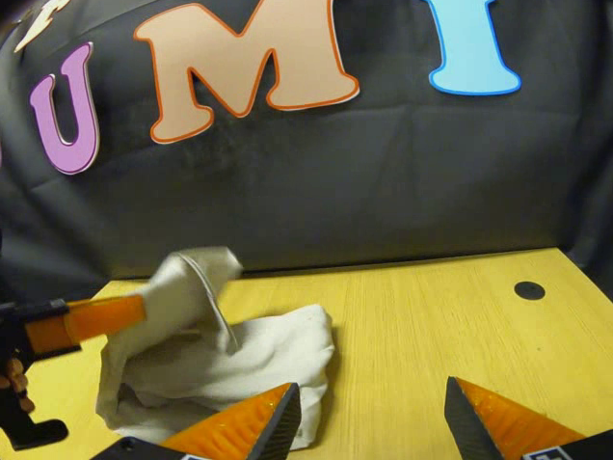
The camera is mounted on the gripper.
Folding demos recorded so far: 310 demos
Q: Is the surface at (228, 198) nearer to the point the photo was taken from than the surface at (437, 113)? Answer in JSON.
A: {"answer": false}
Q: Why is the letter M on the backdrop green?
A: It's orange, not green.
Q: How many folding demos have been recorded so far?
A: So far, 310 demos have been recorded.
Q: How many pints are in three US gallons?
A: 24 US pints
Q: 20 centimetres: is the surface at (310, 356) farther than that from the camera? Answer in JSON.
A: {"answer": true}
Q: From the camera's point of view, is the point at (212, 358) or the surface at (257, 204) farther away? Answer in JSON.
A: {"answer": "surface at (257, 204)"}
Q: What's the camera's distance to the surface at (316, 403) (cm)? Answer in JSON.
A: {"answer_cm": 27.6}
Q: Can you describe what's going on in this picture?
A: A pale cloth lies on a yellowish wooden table, with part of it raised near a black and orange gripper on the left. Two more orange and black gripper fingers show at the bottom. Behind the table is a black backdrop with large colourful letters on it.
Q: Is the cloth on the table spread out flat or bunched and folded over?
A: The cloth is bunched and folded over, with part of it raised off the table.
